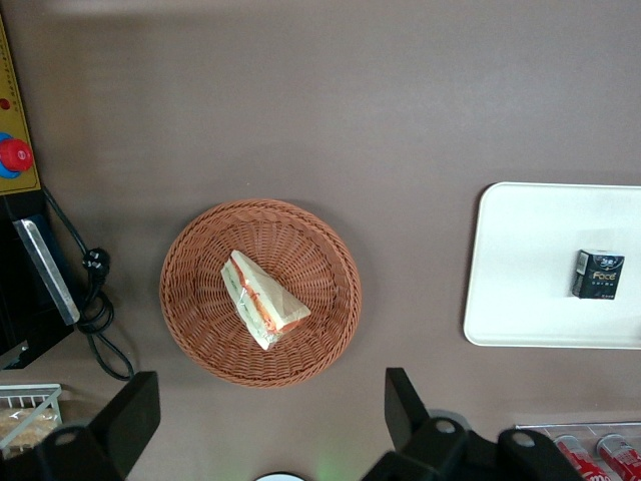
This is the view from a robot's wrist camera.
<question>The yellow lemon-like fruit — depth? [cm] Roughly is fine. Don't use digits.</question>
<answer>No yellow lemon-like fruit in view</answer>
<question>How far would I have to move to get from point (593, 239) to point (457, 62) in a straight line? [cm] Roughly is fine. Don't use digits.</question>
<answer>Thirty-four centimetres</answer>
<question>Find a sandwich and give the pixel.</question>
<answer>(263, 312)</answer>
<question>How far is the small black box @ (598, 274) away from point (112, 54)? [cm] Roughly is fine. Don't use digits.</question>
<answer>Seventy-seven centimetres</answer>
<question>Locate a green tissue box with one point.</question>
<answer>Not in this picture</answer>
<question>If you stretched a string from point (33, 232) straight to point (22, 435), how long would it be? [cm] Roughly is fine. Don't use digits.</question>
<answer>Thirty-nine centimetres</answer>
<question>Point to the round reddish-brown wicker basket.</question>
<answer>(200, 312)</answer>
